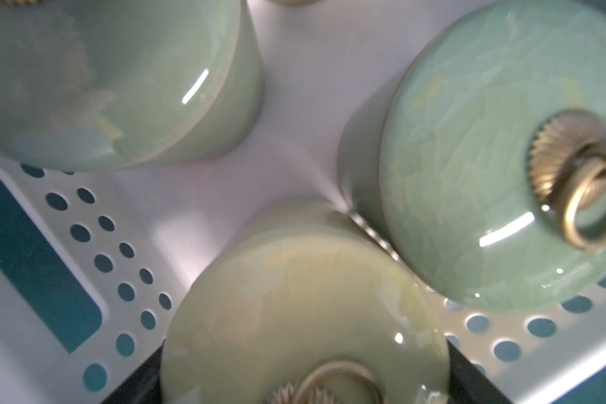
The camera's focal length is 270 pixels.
[request] Before approaching the tea canister near (503, 160), how far must I move horizontally and vertically to be lined up?
A) left by 4.4cm and up by 6.5cm B) right by 4.4cm and up by 6.5cm C) right by 4.4cm and down by 6.5cm D) left by 4.4cm and down by 6.5cm
[reply] B
[request] So how far away from us is the tea canister near (503, 160) in this picture?
A) 13.1cm B) 60.5cm C) 28.2cm D) 6.1cm
[reply] D
